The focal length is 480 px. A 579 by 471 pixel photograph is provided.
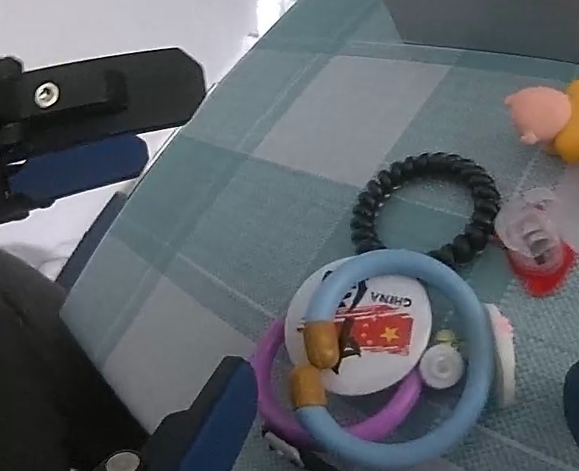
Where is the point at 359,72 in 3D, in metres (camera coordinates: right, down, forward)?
(0.032, -0.080, 0.225)

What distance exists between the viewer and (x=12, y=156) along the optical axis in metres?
0.089

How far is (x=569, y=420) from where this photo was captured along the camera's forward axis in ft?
0.298

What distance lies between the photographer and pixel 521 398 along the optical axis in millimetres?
109

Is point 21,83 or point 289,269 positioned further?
point 289,269

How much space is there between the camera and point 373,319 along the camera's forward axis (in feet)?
0.411

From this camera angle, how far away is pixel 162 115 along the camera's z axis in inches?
4.06

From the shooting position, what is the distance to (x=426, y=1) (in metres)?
0.189

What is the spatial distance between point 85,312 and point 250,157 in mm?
121

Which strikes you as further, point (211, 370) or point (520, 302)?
point (211, 370)

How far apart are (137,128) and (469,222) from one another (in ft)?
0.340

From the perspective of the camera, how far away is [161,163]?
27.6 centimetres

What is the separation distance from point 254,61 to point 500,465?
10.26 inches

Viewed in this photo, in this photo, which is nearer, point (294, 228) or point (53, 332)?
point (294, 228)

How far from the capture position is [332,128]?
0.212 meters

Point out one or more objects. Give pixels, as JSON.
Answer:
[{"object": "black coil hair band", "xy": [423, 206]}, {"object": "blue ring", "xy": [401, 370]}]

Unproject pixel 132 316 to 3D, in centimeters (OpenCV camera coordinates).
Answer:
(-7.5, 3.7, 21.6)

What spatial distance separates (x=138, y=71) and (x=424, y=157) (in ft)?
0.343
